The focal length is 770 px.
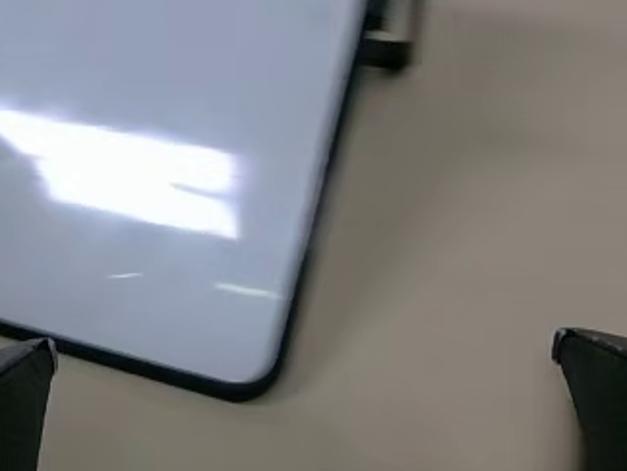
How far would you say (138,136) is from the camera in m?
0.220

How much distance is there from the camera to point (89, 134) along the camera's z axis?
0.724 feet

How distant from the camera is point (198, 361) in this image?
0.208 metres

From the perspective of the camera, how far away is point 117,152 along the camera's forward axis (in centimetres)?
21.9

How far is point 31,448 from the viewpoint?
0.089m
